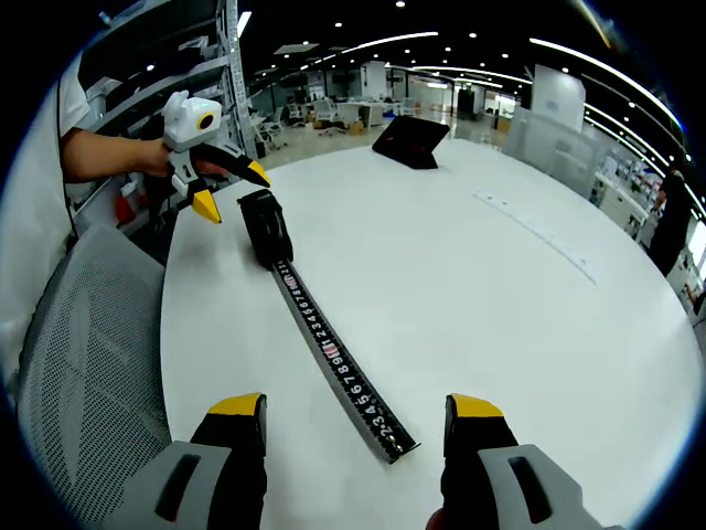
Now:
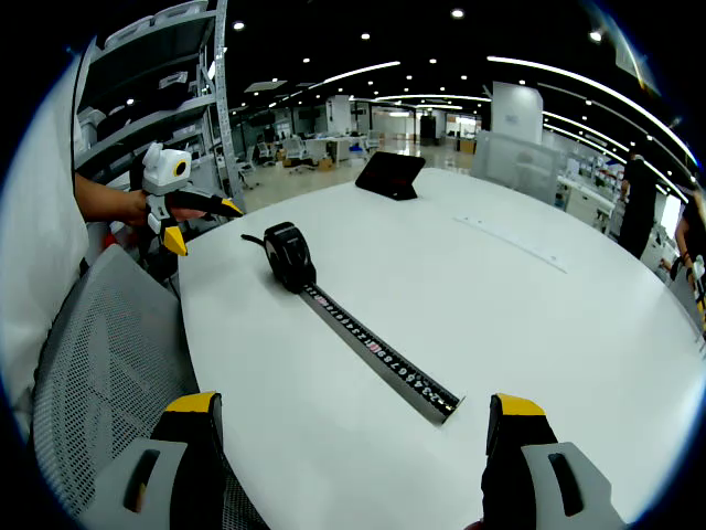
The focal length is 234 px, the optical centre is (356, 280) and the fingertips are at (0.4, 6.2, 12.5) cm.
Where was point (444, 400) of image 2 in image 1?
[397, 438]
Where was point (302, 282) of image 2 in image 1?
[276, 257]
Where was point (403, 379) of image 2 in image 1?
[353, 400]
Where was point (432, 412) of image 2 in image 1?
[379, 449]
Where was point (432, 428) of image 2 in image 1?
[376, 466]
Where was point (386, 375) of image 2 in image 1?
[336, 389]
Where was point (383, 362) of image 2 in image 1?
[335, 373]
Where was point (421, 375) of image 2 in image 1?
[377, 400]
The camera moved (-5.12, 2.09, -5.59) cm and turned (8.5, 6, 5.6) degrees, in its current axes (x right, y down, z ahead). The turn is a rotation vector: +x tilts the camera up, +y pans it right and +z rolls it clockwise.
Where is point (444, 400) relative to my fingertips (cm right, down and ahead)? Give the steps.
In image 1: (397, 438)
Lens distortion: too large to triangulate
Depth ≈ 17.5 cm
Right of the camera ≈ 7.8 cm
Down from the camera ≈ 10.5 cm
Offset = (right, down, depth) − fingertips = (7.8, 10.5, 17.5) − (0.4, 6.2, 12.5) = (7.4, 4.3, 5.0) cm
Between the fingers? no
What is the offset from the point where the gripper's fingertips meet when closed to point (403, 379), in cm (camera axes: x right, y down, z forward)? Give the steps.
In image 1: (353, 400)
Lens distortion: small
With the camera's turn undone = (353, 400) rotated by (-8.5, -6, -5.6) degrees = (342, 449)
Shift in y = 449 − 379 = 70 px
Pixels from centre = 449 − 280 = 169 px
Depth = (focal length × move down − pixels from centre × move ahead) / shift = (234 × 2.09 − 169 × (-5.59)) / 70 = (489.06 − (-944.71)) / 70 = 1433.77 / 70 = 20.5 cm
Right of the camera ≈ 4.4 cm
Down from the camera ≈ 9.3 cm
Offset = (right, down, depth) − fingertips = (4.4, 9.3, 20.5) − (0.4, 6.2, 12.5) = (4.0, 3.1, 8.0) cm
Between the fingers? no
